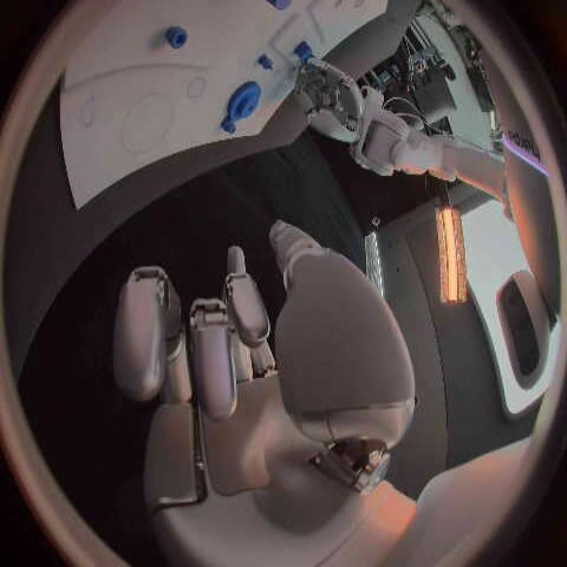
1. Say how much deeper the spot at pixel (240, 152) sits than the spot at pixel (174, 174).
16.5 cm
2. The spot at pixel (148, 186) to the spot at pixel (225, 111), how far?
15.3 cm
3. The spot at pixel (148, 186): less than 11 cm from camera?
no
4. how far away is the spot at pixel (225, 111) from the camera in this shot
18.7 cm
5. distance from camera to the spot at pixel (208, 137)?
21.2 cm
